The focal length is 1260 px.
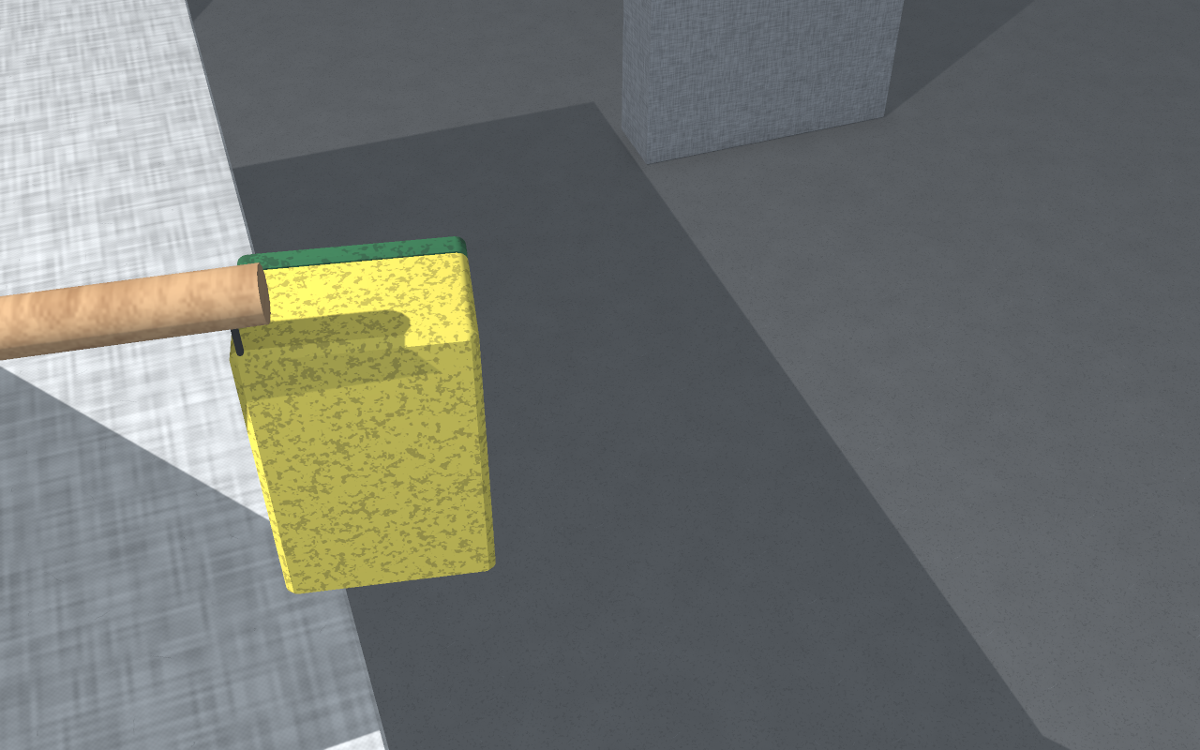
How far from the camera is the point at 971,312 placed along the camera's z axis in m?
2.05

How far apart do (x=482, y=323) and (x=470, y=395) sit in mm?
1739

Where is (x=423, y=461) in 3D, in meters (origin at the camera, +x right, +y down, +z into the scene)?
(-0.044, 0.022, 0.313)

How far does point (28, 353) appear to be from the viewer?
26.7 cm

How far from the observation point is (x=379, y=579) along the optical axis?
34.0 centimetres

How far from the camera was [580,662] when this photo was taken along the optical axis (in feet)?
5.08

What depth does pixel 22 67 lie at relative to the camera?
1135mm

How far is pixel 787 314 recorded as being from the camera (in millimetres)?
2049

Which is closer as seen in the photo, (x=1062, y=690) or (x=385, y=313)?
(x=385, y=313)

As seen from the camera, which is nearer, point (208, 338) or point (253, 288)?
point (253, 288)

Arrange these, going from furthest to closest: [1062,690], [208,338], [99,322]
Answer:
[1062,690] → [208,338] → [99,322]

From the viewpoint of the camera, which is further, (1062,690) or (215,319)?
(1062,690)

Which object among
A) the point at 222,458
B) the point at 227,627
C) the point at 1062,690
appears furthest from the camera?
the point at 1062,690

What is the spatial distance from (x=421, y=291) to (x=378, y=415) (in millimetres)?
32

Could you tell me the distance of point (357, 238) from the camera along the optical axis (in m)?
2.20

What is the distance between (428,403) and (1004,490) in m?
1.59

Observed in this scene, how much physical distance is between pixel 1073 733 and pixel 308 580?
1355 millimetres

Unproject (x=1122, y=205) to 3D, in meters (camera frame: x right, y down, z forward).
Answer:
(0.949, -0.307, 2.281)

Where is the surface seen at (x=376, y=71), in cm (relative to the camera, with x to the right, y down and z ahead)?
(-47.0, -63.8, 264.3)

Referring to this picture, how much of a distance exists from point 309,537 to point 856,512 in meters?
1.48

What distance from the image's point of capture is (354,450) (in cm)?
30.7

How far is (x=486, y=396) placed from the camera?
190.4 cm

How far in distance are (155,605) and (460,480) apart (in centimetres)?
43.7
